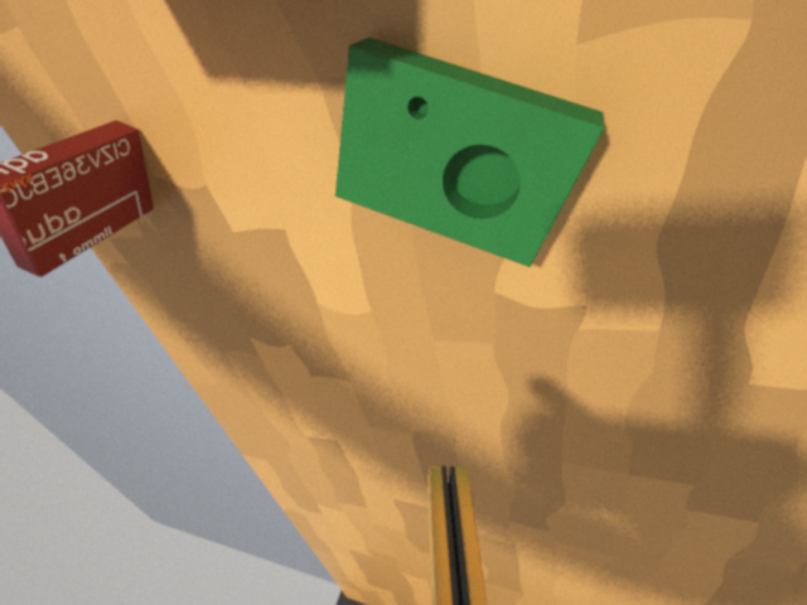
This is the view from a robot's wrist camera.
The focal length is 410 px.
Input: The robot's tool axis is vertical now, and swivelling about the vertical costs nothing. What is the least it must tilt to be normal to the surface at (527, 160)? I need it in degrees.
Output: ~0°
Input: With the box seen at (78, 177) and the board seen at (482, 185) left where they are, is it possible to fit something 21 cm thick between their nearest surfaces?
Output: nope
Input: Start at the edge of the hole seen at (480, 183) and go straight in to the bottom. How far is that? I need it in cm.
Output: ~1 cm
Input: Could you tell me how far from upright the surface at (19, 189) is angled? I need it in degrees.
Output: ~0°
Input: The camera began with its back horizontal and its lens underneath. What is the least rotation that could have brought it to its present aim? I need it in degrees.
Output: ~44°
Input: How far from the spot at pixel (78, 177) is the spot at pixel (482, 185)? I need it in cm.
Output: ~15 cm
